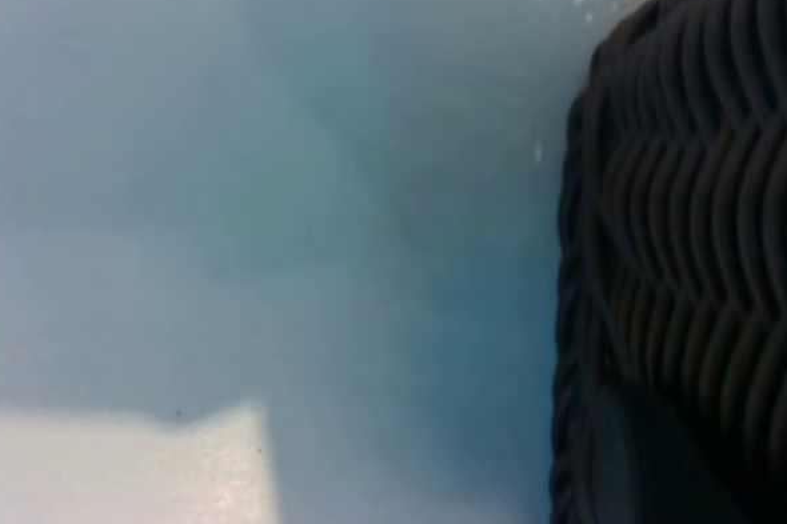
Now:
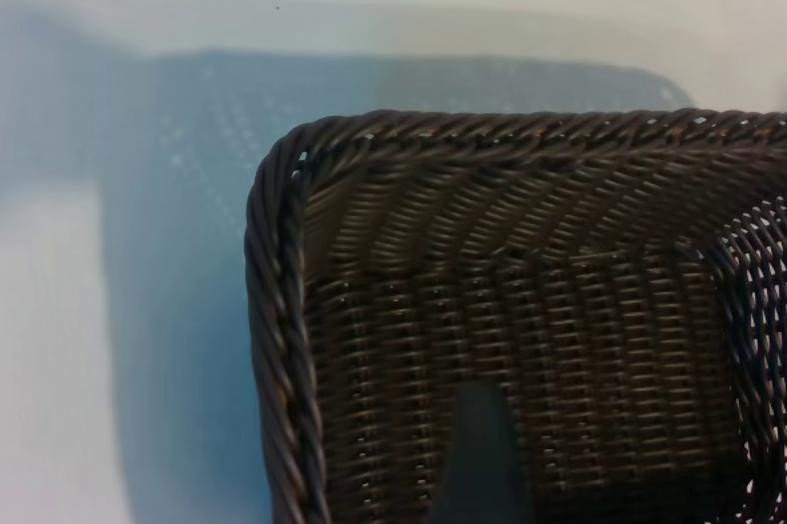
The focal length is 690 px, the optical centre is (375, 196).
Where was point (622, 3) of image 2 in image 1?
out of view
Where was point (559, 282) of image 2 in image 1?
out of view
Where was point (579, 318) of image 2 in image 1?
out of view
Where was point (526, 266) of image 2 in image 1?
out of view
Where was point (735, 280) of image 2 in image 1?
out of view
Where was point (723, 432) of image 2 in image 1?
out of view
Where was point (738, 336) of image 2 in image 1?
out of view
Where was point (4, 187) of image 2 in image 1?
out of view
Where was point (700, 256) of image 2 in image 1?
out of view
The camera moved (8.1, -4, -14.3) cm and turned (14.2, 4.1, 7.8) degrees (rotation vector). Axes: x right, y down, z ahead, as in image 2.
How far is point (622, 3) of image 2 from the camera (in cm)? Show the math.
Match in image 1: out of view, so can't triangulate
Estimated depth ≈ 35.5 cm
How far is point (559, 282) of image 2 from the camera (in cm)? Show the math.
Match in image 1: out of view, so can't triangulate
Estimated depth ≈ 28.9 cm
